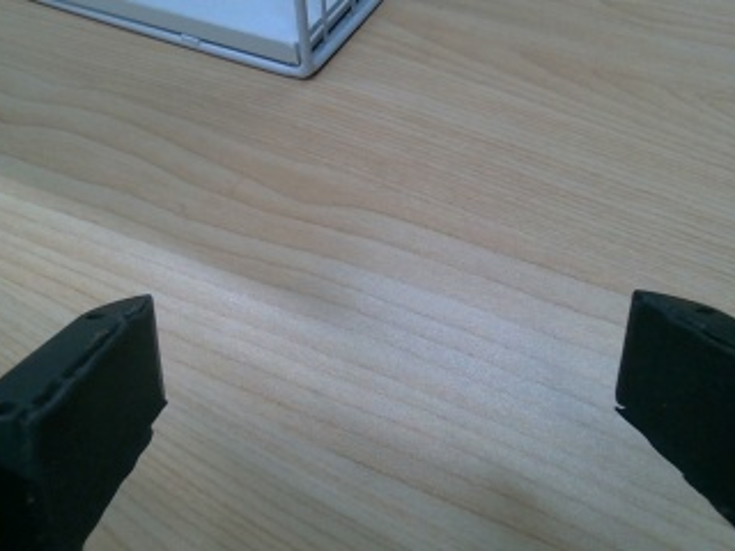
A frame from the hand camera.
Q1. The spot at pixel <563, 444> and the spot at pixel <90, 193>: which of them is farther from the lens?
A1. The spot at pixel <90, 193>, I'd say.

Q2. Which one is closer up, the spot at pixel <412, 187> or the spot at pixel <313, 402>?
A2. The spot at pixel <313, 402> is closer.

Q3. How far from the spot at pixel <501, 363> is the spot at pixel <313, 402>?
A3. About 5.2 cm.

Q4. Can you tell how far the spot at pixel <625, 288> is from the camera?
A4. Depth: 15.1 cm.

